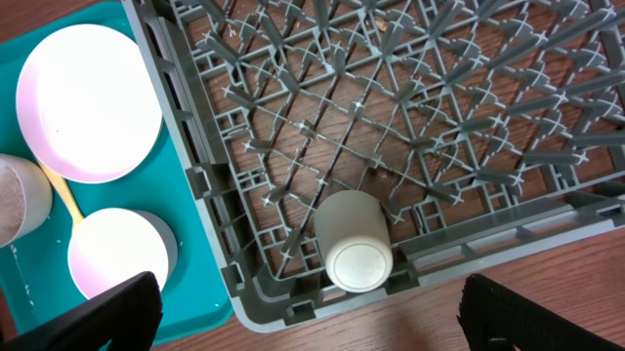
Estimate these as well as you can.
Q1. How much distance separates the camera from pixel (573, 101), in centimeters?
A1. 33.3 centimeters

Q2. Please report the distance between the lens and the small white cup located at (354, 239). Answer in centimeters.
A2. 25.2 centimeters

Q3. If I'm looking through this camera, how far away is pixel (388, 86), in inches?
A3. 14.1 inches

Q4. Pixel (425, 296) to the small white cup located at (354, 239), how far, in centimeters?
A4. 18.7 centimeters

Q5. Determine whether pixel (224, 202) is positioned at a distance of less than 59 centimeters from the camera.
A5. yes

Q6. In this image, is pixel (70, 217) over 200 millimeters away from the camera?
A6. yes

